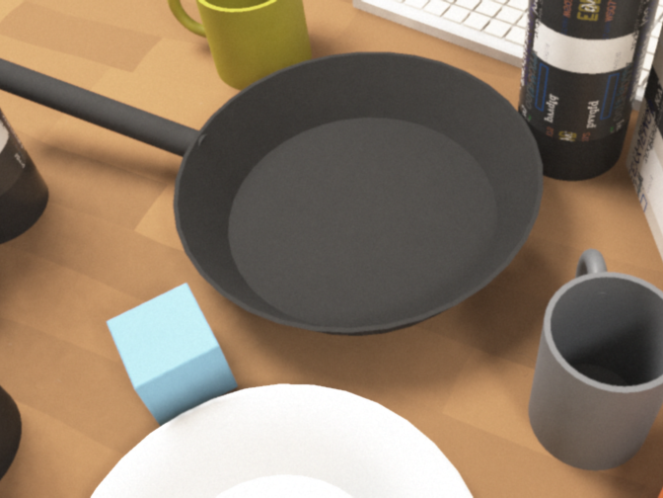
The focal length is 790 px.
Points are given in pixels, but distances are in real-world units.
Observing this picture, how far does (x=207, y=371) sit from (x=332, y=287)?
10.3 cm

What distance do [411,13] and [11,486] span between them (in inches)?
18.04

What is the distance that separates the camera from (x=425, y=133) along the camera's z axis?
587 millimetres

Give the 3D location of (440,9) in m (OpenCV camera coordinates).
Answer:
(0.090, -0.197, 0.651)

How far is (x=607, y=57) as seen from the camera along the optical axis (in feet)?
1.514

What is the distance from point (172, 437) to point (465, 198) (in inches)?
9.80

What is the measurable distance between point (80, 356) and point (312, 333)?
5.85 inches

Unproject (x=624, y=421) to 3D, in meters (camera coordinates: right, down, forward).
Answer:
(0.141, 0.083, 0.377)

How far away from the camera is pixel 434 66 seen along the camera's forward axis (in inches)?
22.53

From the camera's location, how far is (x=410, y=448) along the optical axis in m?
0.430

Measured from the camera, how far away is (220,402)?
0.458 meters

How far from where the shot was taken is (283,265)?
1.740ft

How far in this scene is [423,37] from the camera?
659 millimetres

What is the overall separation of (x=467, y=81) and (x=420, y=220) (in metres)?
0.108

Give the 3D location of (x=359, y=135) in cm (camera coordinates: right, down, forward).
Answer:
(2.1, -8.4, 59.4)

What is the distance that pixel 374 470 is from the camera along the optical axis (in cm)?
43.2

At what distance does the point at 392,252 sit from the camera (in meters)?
0.526

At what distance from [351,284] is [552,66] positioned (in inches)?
7.26
